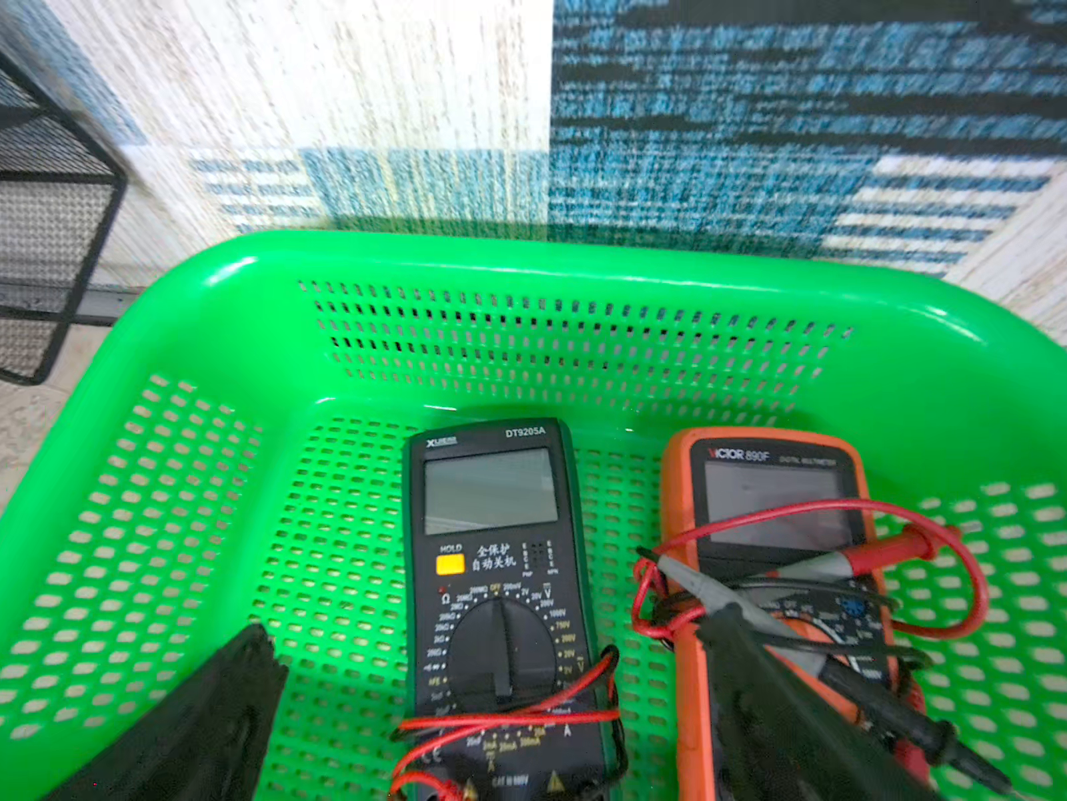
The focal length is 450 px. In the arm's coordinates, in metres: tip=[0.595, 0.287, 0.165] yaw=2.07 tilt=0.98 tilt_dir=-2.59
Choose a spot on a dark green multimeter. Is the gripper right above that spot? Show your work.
Dark green multimeter: pixel (491, 498)
Spot straight below the gripper: (511, 662)
Gap right in the image ≈ -0.009 m
Gap up in the image ≈ 0.064 m
Image right, in the arm's axes = (cos(yaw), sin(yaw)) = (cos(2.07), sin(2.07)) = (-0.479, 0.878)
Image up, in the arm's axes = (-sin(yaw), cos(yaw)) = (-0.878, -0.479)
Move = gap right * image right + gap up * image up = -0.009 * (-0.479, 0.878) + 0.064 * (-0.878, -0.479) = (-0.052, -0.039) m
Target = tip + move = (0.595, 0.287) + (-0.052, -0.039) = (0.543, 0.248) m
Distance to move = sqrt((-0.052)^2 + (-0.039)^2) = 0.065 m
Lined up (within 0.02 m)? 0.065 >= 0.02, so no
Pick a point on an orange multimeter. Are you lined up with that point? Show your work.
Orange multimeter: pixel (771, 484)
Spot straight below the gripper: (511, 662)
Gap right in the image ≈ 0.113 m
Gap up in the image ≈ 0.064 m
Image right, in the arm's axes = (cos(yaw), sin(yaw)) = (cos(2.07), sin(2.07)) = (-0.479, 0.878)
Image up, in the arm's axes = (-sin(yaw), cos(yaw)) = (-0.878, -0.479)
Move = gap right * image right + gap up * image up = 0.113 * (-0.479, 0.878) + 0.064 * (-0.878, -0.479) = (-0.110, 0.069) m
Target = tip + move = (0.595, 0.287) + (-0.110, 0.069) = (0.485, 0.356) m
Distance to move = sqrt((-0.110)^2 + 0.069^2) = 0.130 m
Lined up (within 0.02 m)? 0.130 >= 0.02, so no
